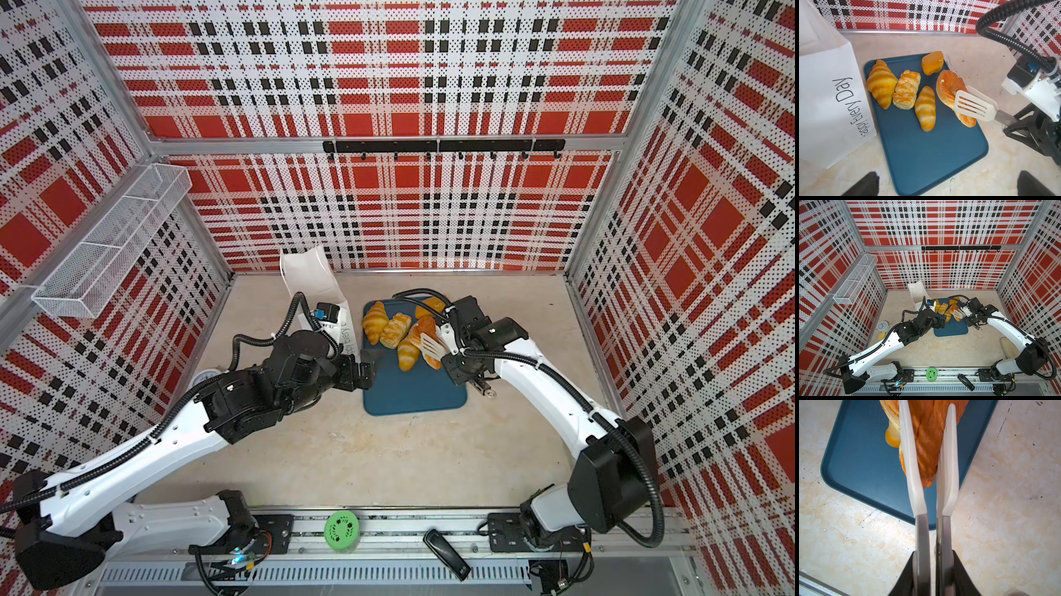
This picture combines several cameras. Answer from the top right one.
Projected onto the approach axis, the distance from the fingertips to the paper bag located at (806,96) comes to eight centimetres.
The along-axis distance from the fingertips to the tray located at (928,153) works out to twenty-one centimetres.
Aligning the fingers with the paper bag located at (806,96), as seen in the wrist camera, takes a vertical move of two centimetres up.
The lateral offset of the tray located at (928,153) from the gripper fingertips is five centimetres to the left.
The left-right offset of the paper bag located at (806,96) with respect to the end effector is fifteen centimetres to the left.
